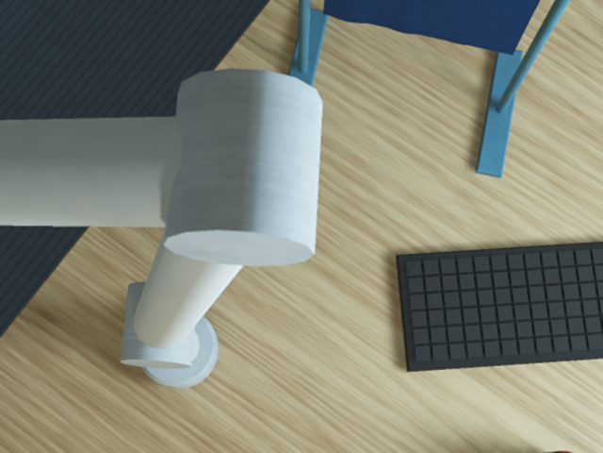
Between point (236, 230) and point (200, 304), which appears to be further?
point (200, 304)

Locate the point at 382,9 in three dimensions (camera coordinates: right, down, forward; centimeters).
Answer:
(7.8, -21.0, 92.8)

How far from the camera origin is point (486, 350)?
3.412ft

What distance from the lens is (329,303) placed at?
1069 millimetres

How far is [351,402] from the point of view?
1.041m

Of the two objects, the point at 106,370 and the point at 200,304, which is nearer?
the point at 200,304

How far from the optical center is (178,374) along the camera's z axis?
101.2cm

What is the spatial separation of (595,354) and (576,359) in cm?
2.2

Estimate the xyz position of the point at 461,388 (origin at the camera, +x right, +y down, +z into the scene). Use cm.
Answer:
(17.5, 17.7, 104.6)

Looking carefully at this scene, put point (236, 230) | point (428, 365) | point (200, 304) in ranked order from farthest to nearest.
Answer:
point (428, 365) → point (200, 304) → point (236, 230)

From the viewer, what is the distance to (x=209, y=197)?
39.2 centimetres

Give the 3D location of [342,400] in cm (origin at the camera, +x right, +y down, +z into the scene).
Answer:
(4.5, 18.9, 104.1)

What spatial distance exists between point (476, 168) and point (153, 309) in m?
0.529

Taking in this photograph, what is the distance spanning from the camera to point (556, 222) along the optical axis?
1.096 m

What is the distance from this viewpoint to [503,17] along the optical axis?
89.1cm

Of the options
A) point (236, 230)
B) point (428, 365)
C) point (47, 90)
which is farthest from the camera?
point (47, 90)

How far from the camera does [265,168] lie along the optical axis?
15.55 inches

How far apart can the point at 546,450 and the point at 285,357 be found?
30.0cm

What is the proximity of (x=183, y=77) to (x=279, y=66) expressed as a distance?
2.258ft

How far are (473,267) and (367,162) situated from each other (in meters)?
0.172

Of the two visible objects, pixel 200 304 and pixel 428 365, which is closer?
pixel 200 304

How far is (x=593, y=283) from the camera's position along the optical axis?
106.0 centimetres

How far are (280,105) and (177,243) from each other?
7.4cm
